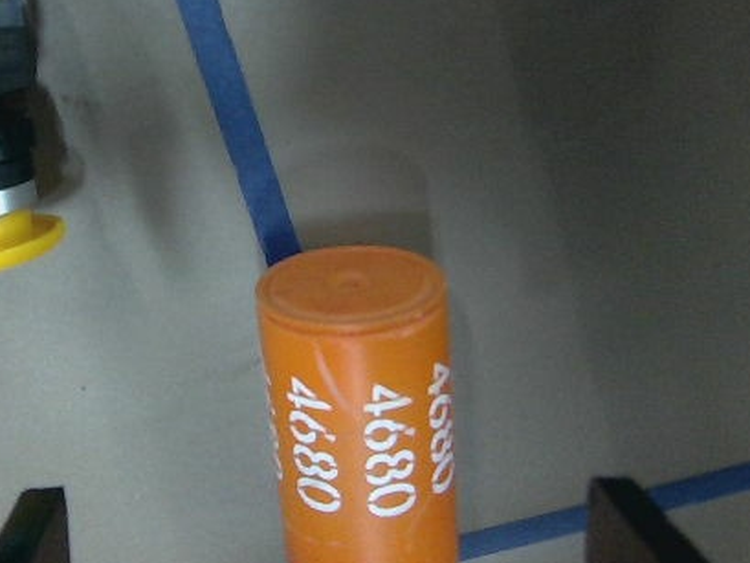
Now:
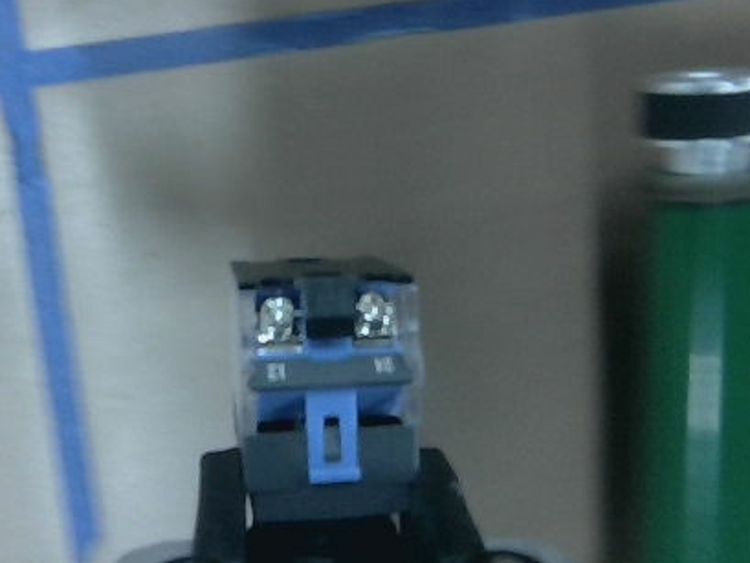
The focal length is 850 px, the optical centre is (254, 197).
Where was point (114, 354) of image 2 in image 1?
[286, 80]
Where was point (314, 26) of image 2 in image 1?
out of view
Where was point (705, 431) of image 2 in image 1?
out of view
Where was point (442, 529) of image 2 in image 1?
on the gripper
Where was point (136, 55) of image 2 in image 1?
out of view
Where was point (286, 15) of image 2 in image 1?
out of view
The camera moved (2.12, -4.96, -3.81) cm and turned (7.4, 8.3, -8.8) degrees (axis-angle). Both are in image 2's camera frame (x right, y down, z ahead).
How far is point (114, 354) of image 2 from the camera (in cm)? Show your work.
Match in image 1: (286, 80)
Lens distortion: small
Corrected for the turn = (286, 80) rotated by (-7.4, -8.3, 8.8) degrees = (172, 187)
Parallax in y = 187 - 354 = -167 px
Pixels from centre = 187 - 197 = -10 px
Depth = (focal length * move down - pixels from centre * move ahead) / parallax = (850 * (-4.96) - (-10) * (-3.81)) / (-167) = (-4216 - 38.1) / (-167) = -4254.1 / (-167) = 25.5 cm
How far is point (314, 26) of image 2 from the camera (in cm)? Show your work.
Match in image 1: out of view, so can't triangulate
Depth by eye: about 24.0 cm
